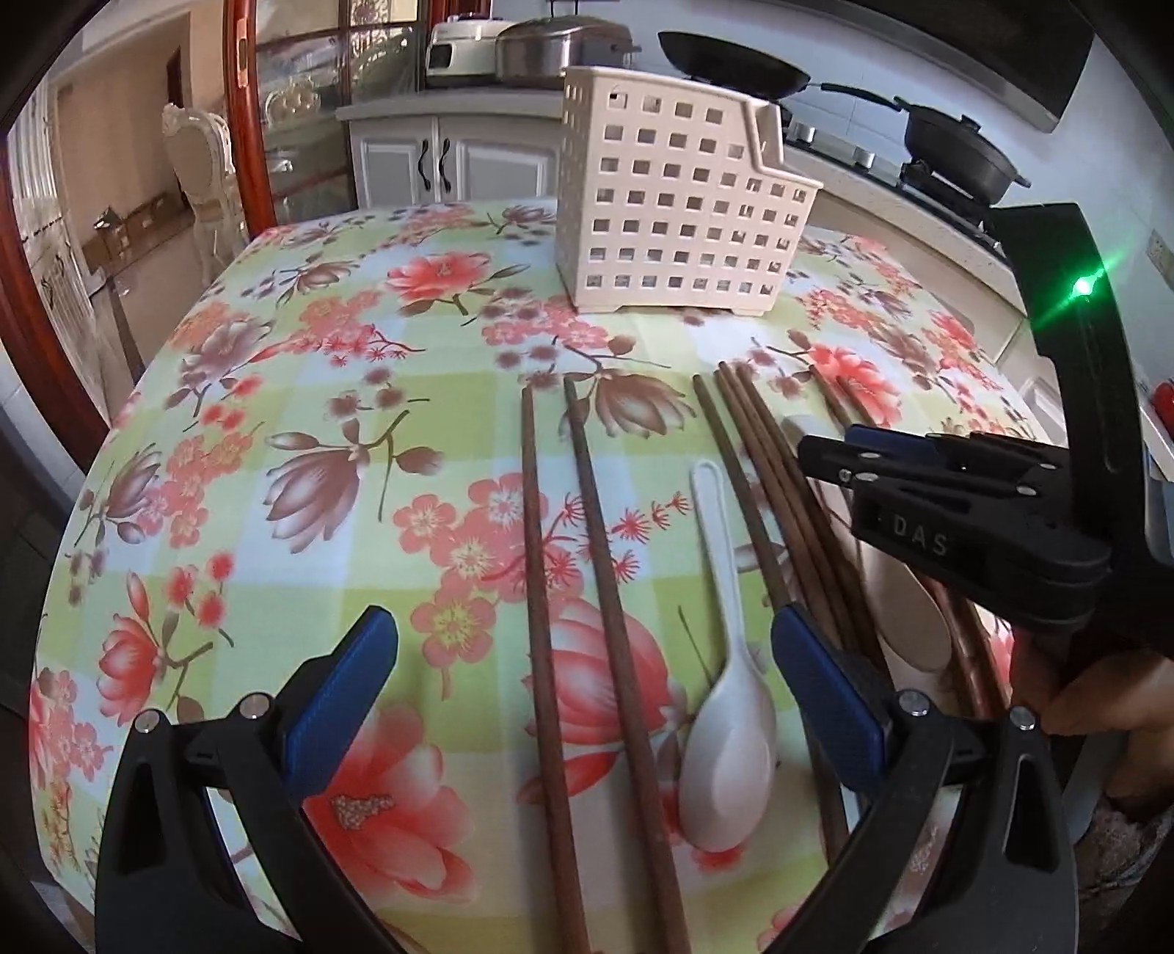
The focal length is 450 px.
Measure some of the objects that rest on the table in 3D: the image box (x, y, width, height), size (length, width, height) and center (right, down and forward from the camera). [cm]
white plastic spoon: [679, 461, 97, 391]; [15.3, 2.8, 2.1]; [4.4, 5.1, 14.2] cm

